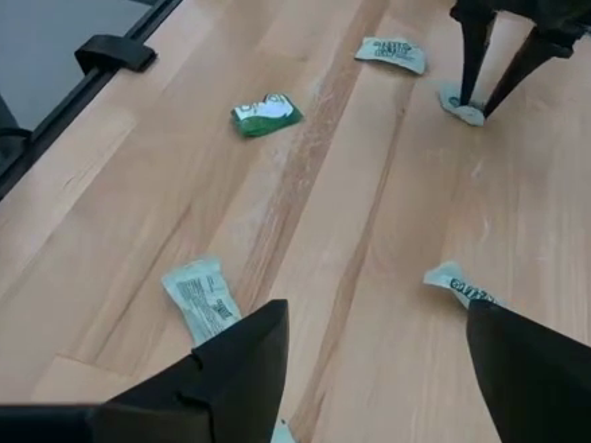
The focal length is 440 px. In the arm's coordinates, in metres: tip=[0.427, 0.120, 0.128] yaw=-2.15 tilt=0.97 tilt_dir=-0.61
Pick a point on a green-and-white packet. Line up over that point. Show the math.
Green-and-white packet: at (195, 286)
Spot straight below the gripper: (339, 431)
Offset right in the image ≈ -0.082 m
Offset up in the image ≈ 0.073 m
Image right, in the arm's axes = (cos(yaw), sin(yaw)) = (cos(-2.15), sin(-2.15)) = (-0.547, -0.837)
Image up, in the arm's axes = (-sin(yaw), cos(yaw)) = (0.837, -0.547)
Move = offset right * image right + offset up * image up = -0.082 * (-0.547, -0.837) + 0.073 * (0.837, -0.547) = (0.106, 0.029) m
Goal = tip + move = (0.427, 0.120) + (0.106, 0.029) = (0.533, 0.149) m
Distance to move = sqrt(0.106^2 + 0.029^2) = 0.110 m
Already lined up (within 0.02 m)? 0.110 >= 0.02, so no
